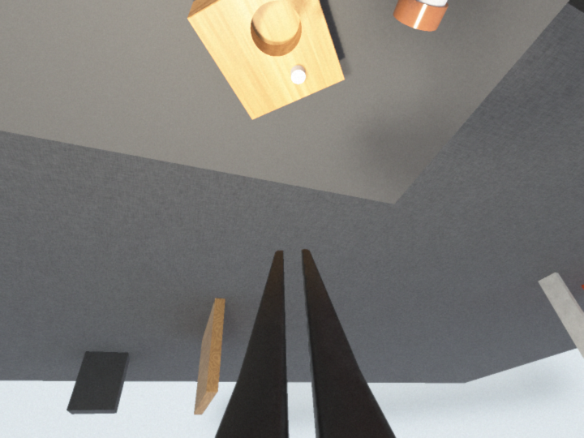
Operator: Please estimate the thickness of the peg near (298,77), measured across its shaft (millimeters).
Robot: 10
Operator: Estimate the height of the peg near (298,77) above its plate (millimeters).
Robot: 7
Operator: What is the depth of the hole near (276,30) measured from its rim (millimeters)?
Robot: 18
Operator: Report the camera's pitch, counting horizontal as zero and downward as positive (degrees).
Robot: 38
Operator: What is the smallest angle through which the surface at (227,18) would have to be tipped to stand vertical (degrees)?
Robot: 90
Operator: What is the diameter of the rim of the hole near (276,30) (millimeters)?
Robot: 34
